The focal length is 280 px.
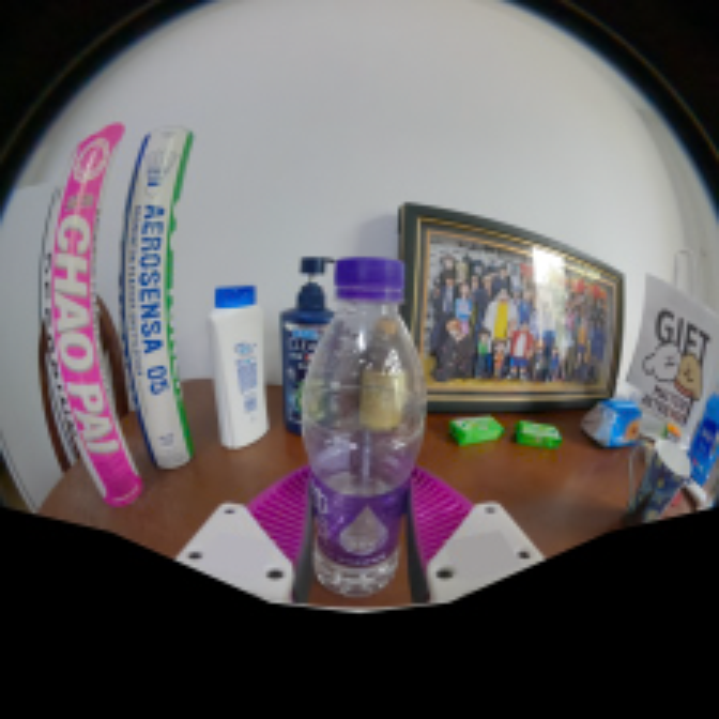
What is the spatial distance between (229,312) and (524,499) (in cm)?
40.4

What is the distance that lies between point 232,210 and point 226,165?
0.106 meters

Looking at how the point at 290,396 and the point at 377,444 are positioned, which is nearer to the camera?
the point at 377,444

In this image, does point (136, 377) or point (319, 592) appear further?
point (136, 377)

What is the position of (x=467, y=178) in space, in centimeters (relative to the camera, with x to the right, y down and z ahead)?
(20.9, -35.6, 44.1)

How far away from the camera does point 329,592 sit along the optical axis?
15.9 centimetres

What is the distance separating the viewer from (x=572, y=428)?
41.3 centimetres

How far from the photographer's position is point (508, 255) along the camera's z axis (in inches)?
17.28

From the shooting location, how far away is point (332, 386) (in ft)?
0.331

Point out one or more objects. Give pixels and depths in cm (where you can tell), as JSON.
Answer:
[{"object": "dark bottle", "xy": [306, 338], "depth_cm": 32.8}, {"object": "clear bottle", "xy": [361, 434]}, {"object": "gift box", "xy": [672, 380]}, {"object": "worktop", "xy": [194, 483], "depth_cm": 25.1}]

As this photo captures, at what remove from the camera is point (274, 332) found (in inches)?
19.55

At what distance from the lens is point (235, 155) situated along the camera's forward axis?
391 millimetres

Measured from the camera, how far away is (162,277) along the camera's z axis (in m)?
0.215

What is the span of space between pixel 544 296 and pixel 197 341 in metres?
0.686

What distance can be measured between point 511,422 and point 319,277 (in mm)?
427

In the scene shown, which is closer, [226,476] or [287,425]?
[226,476]

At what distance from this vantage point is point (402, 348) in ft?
0.342

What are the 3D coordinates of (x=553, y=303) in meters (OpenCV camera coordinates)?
(0.382, -0.109, 0.453)
